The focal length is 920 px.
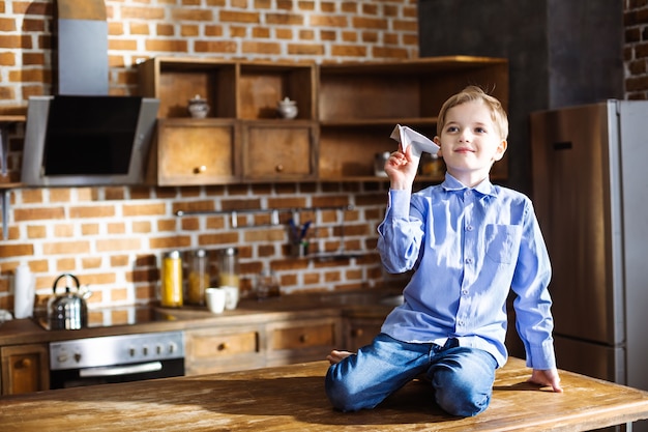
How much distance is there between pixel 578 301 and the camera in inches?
165

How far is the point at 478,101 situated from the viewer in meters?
2.49

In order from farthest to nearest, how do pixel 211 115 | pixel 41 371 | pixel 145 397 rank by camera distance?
pixel 211 115 > pixel 41 371 > pixel 145 397

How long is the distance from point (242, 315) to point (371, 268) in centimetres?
115

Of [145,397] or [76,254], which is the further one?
[76,254]

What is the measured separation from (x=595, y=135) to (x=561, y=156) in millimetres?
238

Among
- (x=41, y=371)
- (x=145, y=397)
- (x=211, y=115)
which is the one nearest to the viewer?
(x=145, y=397)

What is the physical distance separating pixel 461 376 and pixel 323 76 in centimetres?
294

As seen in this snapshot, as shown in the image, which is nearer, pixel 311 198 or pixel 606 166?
pixel 606 166

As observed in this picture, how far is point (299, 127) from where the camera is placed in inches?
181

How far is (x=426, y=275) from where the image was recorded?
250cm

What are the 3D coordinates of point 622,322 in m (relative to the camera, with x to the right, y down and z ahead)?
(1.32, 0.47, 4.05)

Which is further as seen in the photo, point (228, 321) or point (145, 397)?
point (228, 321)

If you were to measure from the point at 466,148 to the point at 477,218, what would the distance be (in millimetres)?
198

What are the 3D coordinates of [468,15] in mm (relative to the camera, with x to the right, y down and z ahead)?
(785, -1091, 4977)

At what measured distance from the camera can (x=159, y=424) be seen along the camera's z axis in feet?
7.37

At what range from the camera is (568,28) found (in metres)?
4.55

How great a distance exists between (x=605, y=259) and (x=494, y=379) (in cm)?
174

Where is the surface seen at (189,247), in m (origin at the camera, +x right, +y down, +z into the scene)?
(-0.69, 0.16, 4.70)

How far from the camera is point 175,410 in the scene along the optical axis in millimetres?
2373

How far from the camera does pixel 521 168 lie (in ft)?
15.3

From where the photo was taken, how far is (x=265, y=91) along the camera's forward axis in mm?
4812

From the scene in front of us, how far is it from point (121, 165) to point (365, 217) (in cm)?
147
